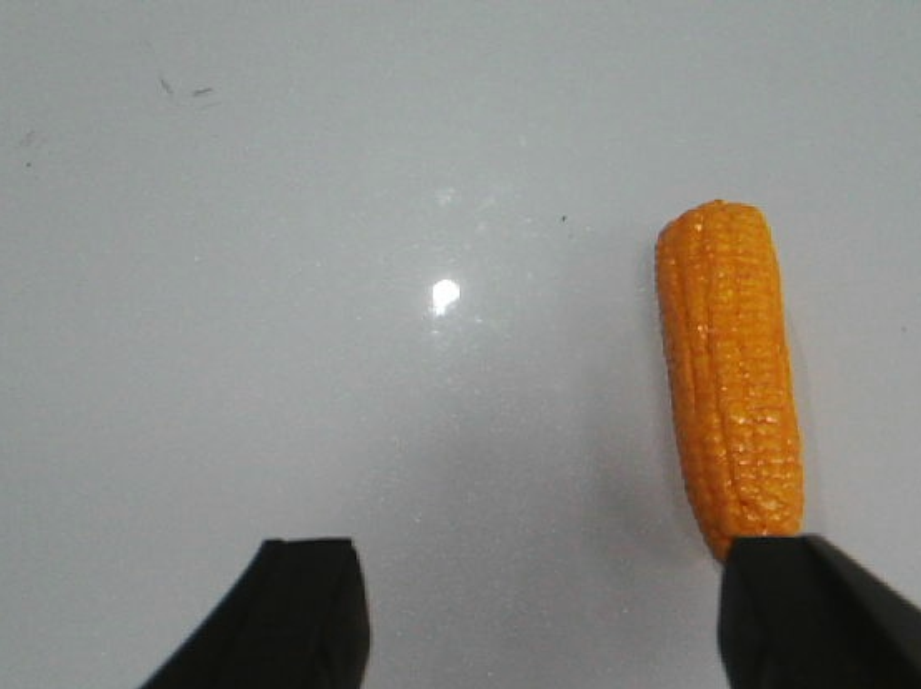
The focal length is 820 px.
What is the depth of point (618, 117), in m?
0.368
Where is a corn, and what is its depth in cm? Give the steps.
Pixel: (718, 270)
Edges: (671, 387), (790, 372)
Apparent span = √((790 − 671)² + (387 − 372)²) = 120 px
Actual span ≈ 3.9 cm
Depth = focal length × actual span / apparent span = 820 × 3.9 / 120 = 26.6 cm
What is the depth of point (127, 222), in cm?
38.0
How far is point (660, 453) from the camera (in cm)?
30.5
